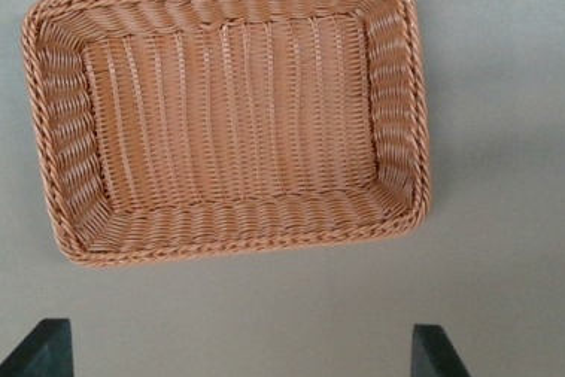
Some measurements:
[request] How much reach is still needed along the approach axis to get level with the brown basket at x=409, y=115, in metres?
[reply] 0.370 metres
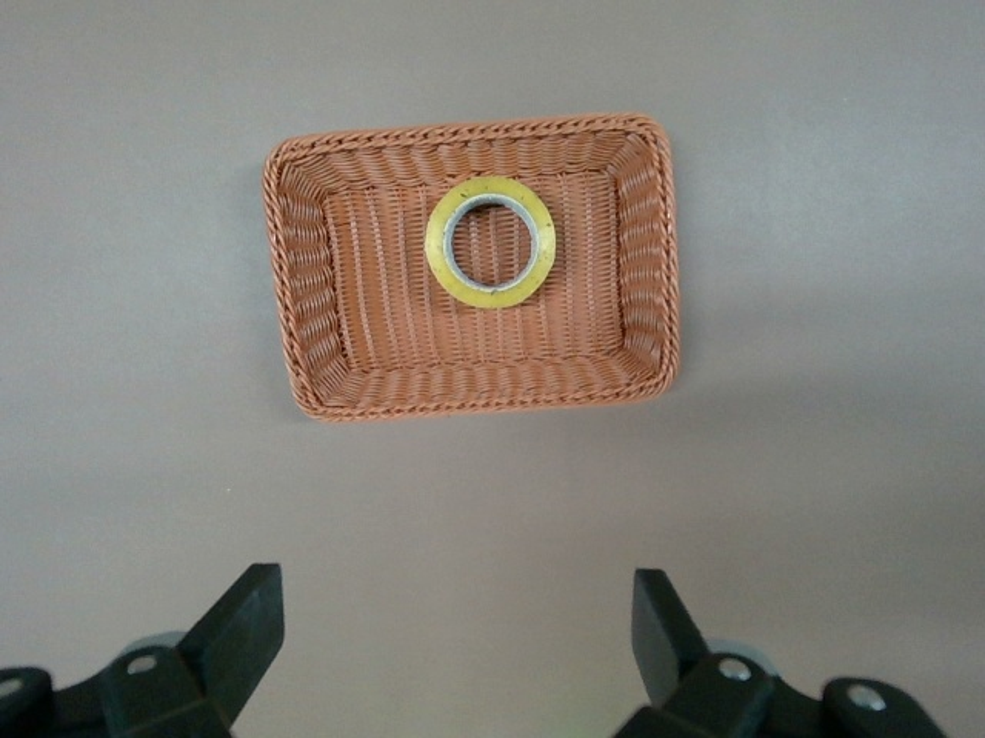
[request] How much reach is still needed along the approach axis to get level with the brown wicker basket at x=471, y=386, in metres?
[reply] 0.398 metres
